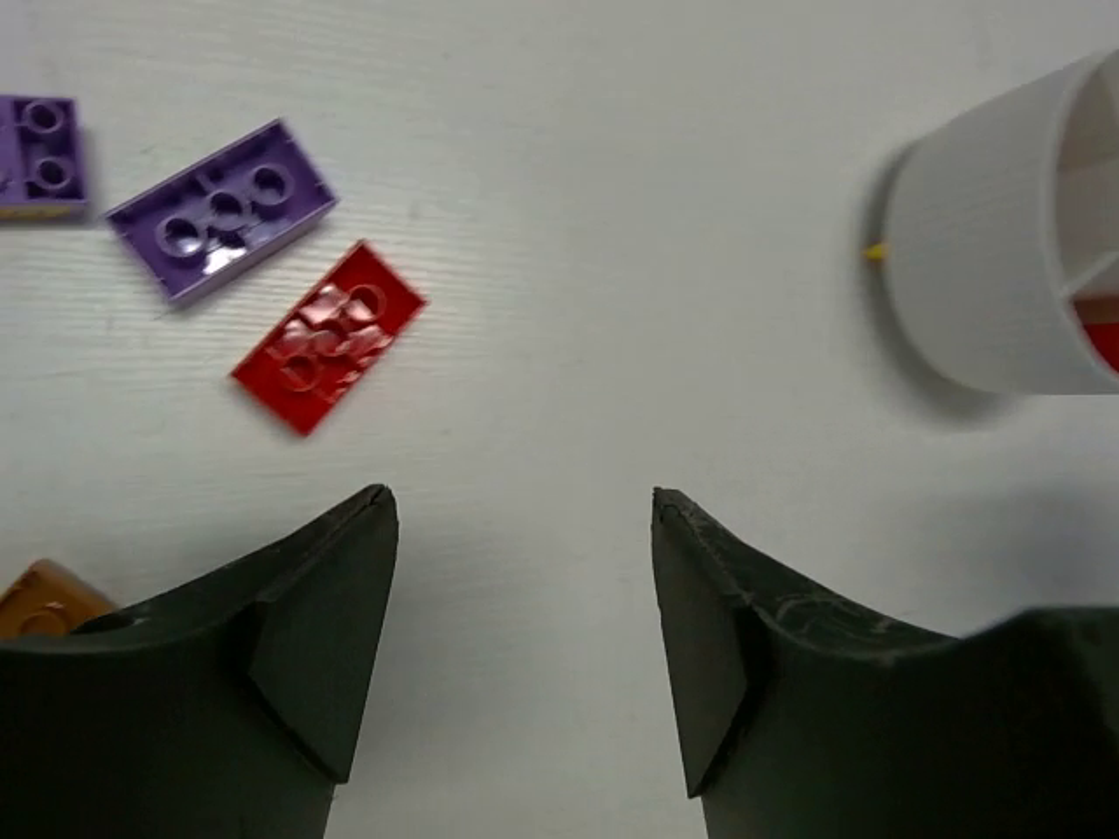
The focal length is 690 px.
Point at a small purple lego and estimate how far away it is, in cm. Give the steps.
Pixel: (39, 149)
Endpoints: (44, 98), (44, 219)
Size in pixels = 219 - 98 = 121 px
True size ≈ 3.4 cm
Distance = focal length · true size / size in pixels = 690 · 3.4 / 121 = 19.4 cm
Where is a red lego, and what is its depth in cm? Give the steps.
Pixel: (327, 336)
Endpoints: (266, 406), (394, 274)
Size in pixels = √((394 - 266)² + (406 - 274)²) = 184 px
True size ≈ 6.2 cm
Distance = focal length · true size / size in pixels = 690 · 6.2 / 184 = 23.2 cm
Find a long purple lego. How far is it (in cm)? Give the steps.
Pixel: (219, 210)
Endpoints: (142, 261), (312, 163)
Size in pixels = √((312 - 142)² + (261 - 163)²) = 196 px
True size ≈ 6.1 cm
Distance = focal length · true size / size in pixels = 690 · 6.1 / 196 = 21.5 cm
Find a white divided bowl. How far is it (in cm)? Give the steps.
Pixel: (997, 263)
Endpoints: (1000, 97), (1000, 392)
Size in pixels = 392 - 97 = 295 px
True size ≈ 13.4 cm
Distance = focal length · true size / size in pixels = 690 · 13.4 / 295 = 31.3 cm
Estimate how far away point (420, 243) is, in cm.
26.4
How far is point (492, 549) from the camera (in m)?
0.278
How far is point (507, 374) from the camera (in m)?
0.279
